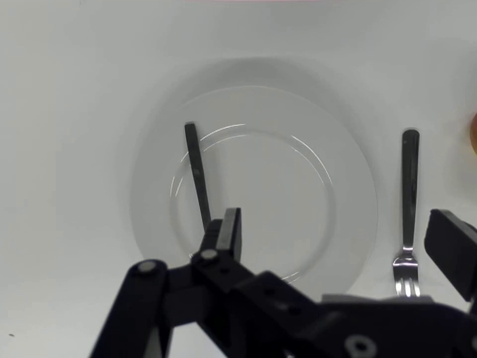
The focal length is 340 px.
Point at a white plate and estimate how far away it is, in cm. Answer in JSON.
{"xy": [286, 169], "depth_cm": 34.9}
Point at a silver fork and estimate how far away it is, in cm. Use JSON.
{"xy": [406, 264], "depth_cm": 35.4}
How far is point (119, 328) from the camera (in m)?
0.08
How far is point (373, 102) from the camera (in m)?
0.33
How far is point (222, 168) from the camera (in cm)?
35.8
